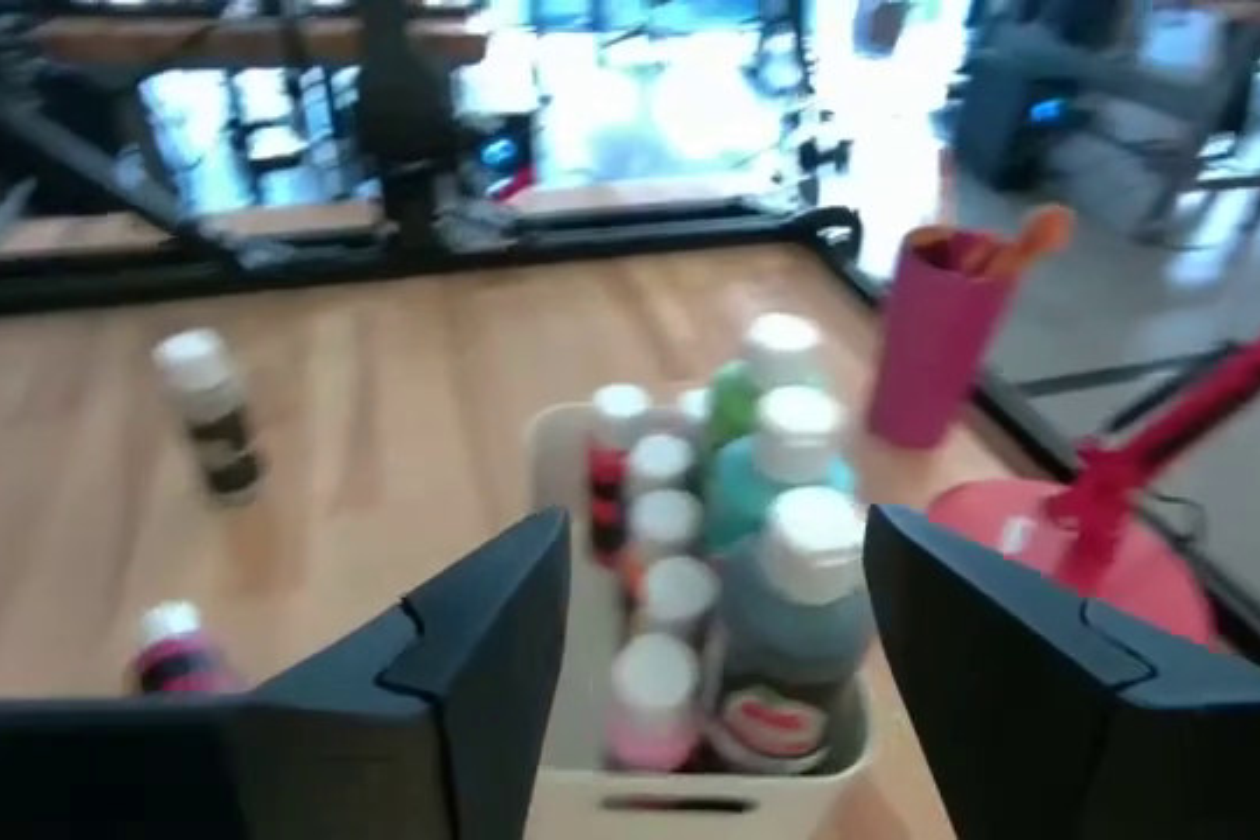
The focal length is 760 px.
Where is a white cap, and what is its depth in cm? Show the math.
Location: (815, 516)
Edges: (809, 603), (813, 489)
Apparent size = √((813 − 809)² + (603 − 489)²) = 114 px
True size ≈ 3.2 cm
Depth = focal length × true size ÷ apparent size = 760 × 3.2 ÷ 114 = 21.3 cm
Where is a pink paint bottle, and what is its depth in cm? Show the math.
Location: (654, 673)
Edges: (653, 633), (653, 771)
Apparent size = 771 − 633 = 138 px
True size ≈ 4.4 cm
Depth = focal length × true size ÷ apparent size = 760 × 4.4 ÷ 138 = 24.2 cm
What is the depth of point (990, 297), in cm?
43.5
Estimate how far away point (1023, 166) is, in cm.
327.4
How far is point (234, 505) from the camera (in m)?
0.427
